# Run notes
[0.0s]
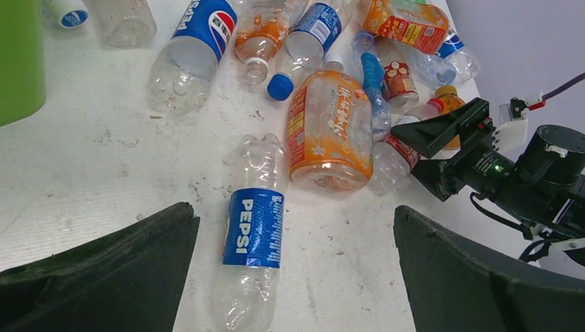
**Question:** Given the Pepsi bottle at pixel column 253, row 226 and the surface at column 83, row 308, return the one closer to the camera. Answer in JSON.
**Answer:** {"answer": "surface at column 83, row 308"}

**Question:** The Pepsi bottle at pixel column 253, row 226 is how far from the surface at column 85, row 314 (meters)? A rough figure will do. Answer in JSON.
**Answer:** {"answer_m": 0.25}

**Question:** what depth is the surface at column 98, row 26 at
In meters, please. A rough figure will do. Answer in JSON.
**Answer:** {"answer_m": 0.37}

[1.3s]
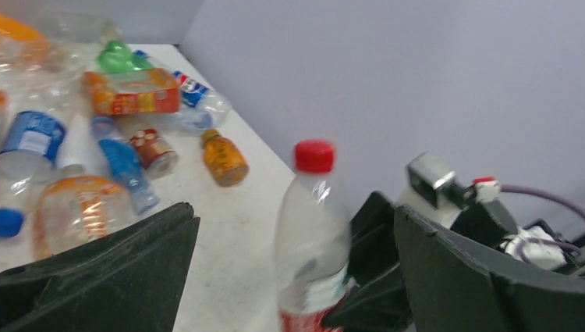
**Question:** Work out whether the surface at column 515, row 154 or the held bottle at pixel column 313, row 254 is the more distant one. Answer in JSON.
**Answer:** {"answer": "surface at column 515, row 154"}

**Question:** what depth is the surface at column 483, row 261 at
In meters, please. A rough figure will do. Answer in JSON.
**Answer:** {"answer_m": 0.08}

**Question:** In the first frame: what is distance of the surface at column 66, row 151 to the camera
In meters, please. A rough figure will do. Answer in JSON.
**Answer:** {"answer_m": 0.32}

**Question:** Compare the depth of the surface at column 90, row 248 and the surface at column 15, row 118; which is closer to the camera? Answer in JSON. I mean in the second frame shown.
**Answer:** {"answer": "surface at column 90, row 248"}

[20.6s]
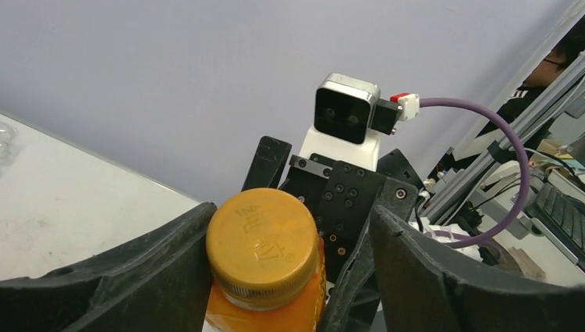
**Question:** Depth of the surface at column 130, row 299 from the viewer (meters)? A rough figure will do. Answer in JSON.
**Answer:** {"answer_m": 0.07}

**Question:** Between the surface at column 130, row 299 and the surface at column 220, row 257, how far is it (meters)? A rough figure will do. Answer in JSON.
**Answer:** {"answer_m": 0.04}

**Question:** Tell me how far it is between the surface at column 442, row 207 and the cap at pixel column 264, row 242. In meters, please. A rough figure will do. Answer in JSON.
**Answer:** {"answer_m": 0.66}

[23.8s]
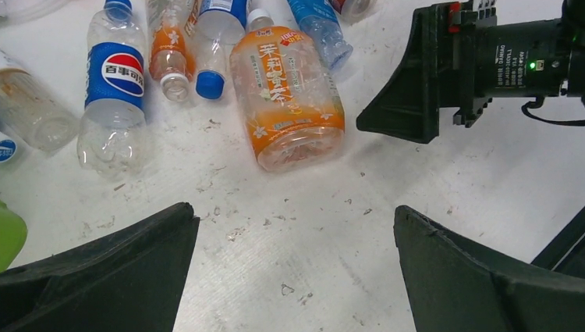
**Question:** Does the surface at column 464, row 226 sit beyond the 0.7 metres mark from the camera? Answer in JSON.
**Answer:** {"answer": false}

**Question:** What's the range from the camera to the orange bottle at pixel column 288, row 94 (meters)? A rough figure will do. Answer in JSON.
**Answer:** {"answer_m": 0.35}

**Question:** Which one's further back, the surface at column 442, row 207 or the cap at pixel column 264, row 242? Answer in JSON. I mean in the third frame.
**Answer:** {"answer": "surface at column 442, row 207"}

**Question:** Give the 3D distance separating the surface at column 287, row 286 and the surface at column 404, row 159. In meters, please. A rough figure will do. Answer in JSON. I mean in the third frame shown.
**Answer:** {"answer_m": 0.22}

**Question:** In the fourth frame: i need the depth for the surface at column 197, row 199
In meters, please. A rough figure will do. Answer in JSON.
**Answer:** {"answer_m": 0.38}

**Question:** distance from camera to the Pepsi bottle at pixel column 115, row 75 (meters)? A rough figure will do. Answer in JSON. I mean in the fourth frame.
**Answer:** {"answer_m": 0.36}

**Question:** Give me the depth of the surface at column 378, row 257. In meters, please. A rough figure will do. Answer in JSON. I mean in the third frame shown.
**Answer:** {"answer_m": 0.12}

